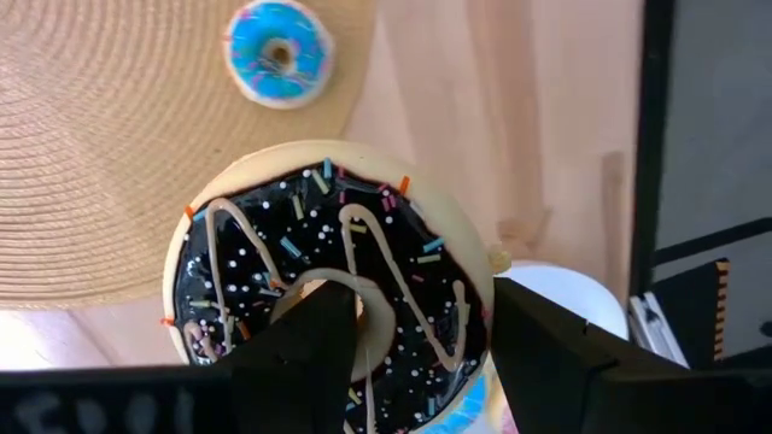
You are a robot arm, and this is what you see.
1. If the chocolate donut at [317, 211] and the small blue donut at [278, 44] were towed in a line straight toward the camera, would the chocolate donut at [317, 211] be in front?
yes
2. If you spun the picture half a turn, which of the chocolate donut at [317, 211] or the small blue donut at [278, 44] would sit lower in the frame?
the small blue donut
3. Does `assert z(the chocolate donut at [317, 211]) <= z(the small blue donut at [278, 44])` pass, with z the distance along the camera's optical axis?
yes
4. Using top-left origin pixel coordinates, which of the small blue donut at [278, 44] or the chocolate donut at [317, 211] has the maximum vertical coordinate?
the chocolate donut
